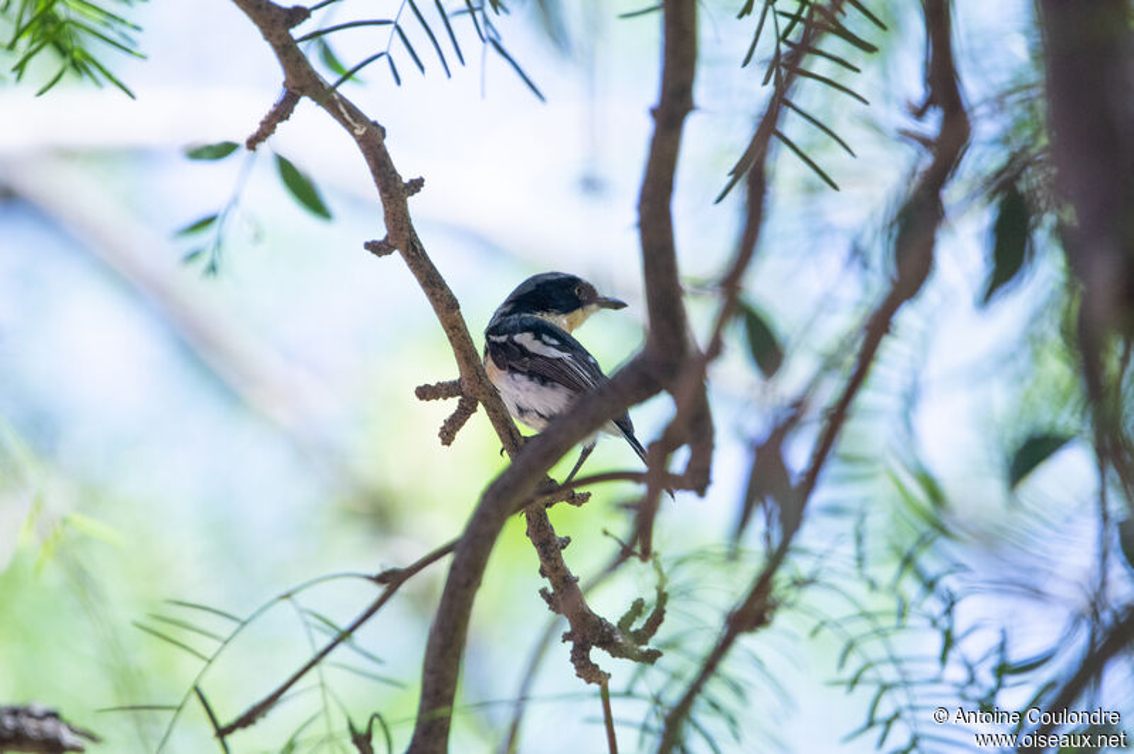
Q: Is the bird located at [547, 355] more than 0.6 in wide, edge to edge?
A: yes
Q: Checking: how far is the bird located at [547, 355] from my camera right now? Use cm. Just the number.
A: 42.8
